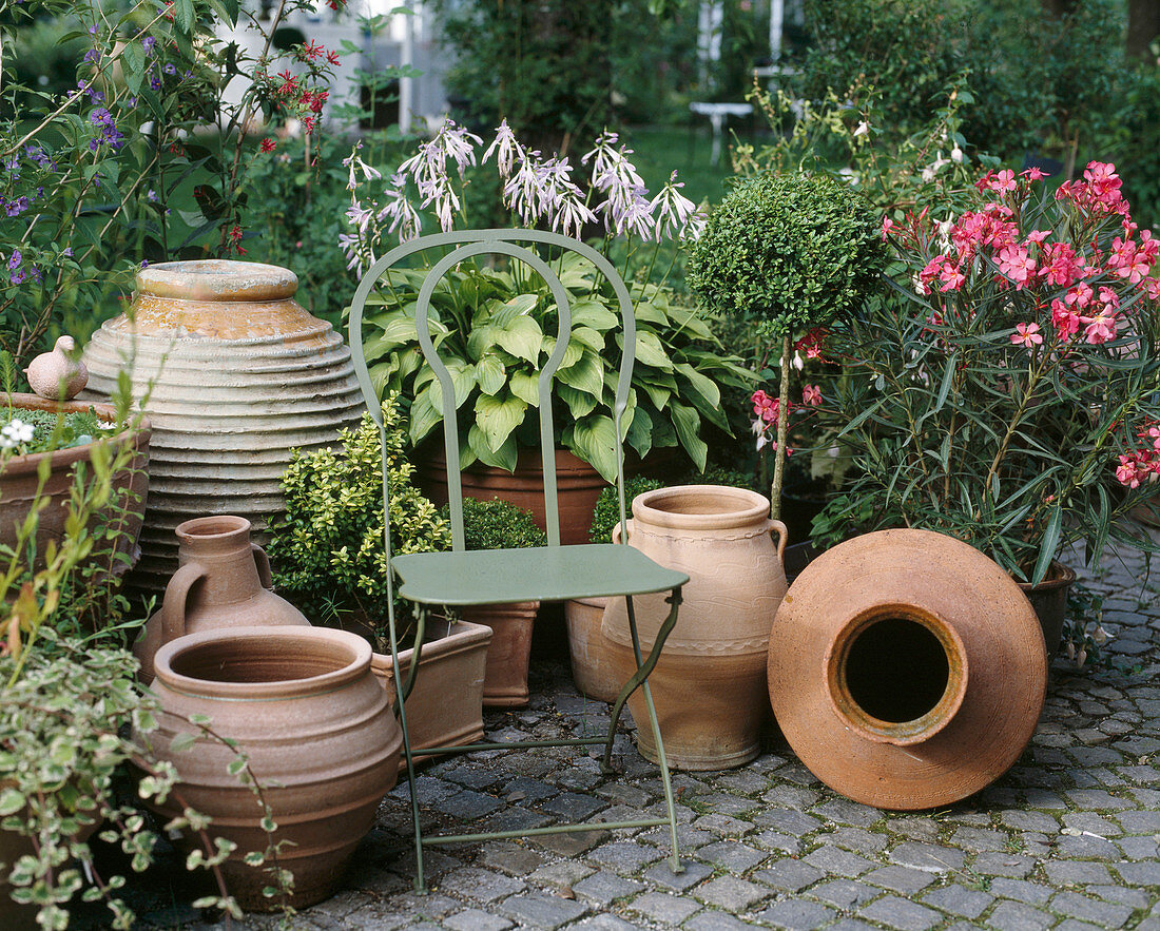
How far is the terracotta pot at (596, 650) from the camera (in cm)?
377.7
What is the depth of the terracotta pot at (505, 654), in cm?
370.3
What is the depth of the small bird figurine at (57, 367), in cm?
302.1
